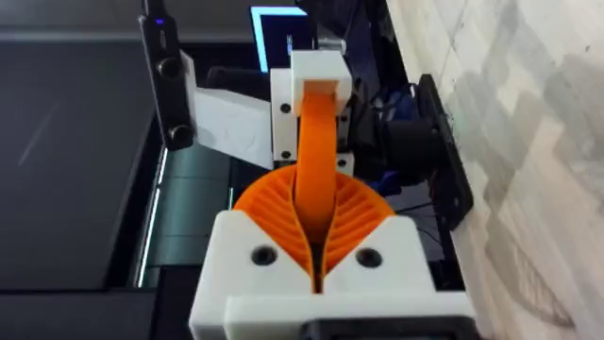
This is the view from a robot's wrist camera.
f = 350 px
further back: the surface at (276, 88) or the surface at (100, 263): the surface at (100, 263)
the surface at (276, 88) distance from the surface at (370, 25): 0.76 m
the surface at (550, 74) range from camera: 0.24 m
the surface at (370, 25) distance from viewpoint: 0.92 m
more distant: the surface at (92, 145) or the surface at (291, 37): the surface at (92, 145)
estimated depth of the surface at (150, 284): 2.40 m
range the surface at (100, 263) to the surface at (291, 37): 1.78 m
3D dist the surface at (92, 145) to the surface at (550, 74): 2.86 m
